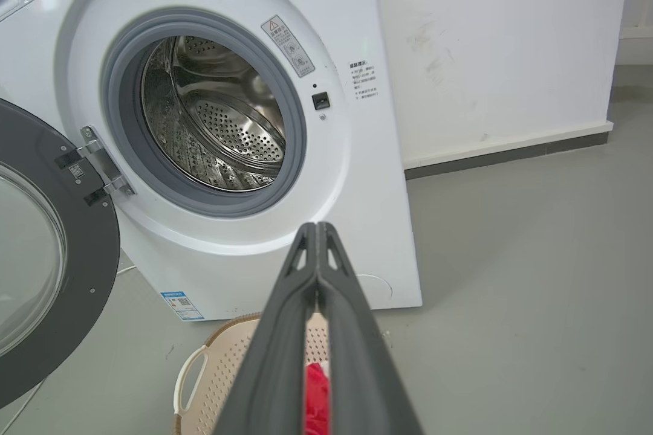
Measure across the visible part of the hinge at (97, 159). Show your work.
True span ~ 11.4 cm
Opposite edges: (81, 133), (117, 189)
Span in the image = sqrt((117 - 81)**2 + (189 - 133)**2) = 67 px
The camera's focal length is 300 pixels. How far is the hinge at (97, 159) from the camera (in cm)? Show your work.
Distance = focal length * true span / span in the image = 300 * 11.4 / 67 = 51.0 cm
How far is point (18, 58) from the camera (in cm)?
44.4
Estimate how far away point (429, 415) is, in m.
0.495
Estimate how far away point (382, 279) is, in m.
0.605
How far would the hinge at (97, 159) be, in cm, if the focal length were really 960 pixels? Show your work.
Distance = focal length * true span / span in the image = 960 * 11.4 / 67 = 163.3 cm
